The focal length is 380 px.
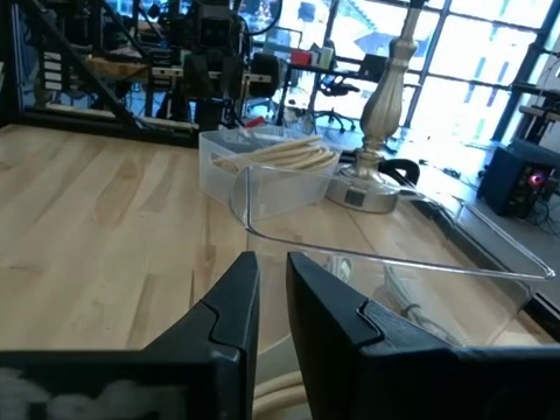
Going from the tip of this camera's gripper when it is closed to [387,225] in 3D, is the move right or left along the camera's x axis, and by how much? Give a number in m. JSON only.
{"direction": "right", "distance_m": 0.155}

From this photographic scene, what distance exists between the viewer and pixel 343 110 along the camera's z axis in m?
4.446

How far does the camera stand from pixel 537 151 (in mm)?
3313

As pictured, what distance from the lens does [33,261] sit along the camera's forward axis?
32.9cm

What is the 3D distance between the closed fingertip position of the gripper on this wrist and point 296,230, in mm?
387

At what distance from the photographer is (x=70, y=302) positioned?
296 mm

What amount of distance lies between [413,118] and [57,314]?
480.1 cm

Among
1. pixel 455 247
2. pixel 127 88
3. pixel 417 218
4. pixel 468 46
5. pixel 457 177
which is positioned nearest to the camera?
pixel 455 247

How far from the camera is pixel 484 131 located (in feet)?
14.839

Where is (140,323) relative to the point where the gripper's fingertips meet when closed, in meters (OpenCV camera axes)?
(-0.111, 0.072, 0.183)

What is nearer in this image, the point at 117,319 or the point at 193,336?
the point at 193,336

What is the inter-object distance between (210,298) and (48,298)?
285mm

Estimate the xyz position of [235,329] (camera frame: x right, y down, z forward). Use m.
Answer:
(-0.008, 0.020, 0.064)

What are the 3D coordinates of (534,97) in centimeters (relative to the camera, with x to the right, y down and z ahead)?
(240.8, -107.0, 383.2)

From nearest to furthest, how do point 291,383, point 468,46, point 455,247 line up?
point 291,383
point 455,247
point 468,46

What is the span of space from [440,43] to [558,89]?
1.196 meters

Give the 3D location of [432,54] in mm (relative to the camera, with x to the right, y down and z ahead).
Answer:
(1653, -1705, 4315)

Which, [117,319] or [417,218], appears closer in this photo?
[117,319]

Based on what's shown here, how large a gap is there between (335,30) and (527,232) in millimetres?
2654

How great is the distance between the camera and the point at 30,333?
0.260 metres

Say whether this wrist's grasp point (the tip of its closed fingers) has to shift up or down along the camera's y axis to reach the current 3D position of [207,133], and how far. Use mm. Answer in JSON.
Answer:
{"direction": "up", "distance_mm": 126}

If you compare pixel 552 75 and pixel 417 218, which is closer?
pixel 417 218

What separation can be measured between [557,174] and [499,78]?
1497mm

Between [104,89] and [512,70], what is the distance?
4.745 metres

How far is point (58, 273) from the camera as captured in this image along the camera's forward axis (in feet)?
1.060

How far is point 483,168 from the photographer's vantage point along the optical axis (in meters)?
3.928

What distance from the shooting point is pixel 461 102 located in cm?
444.4
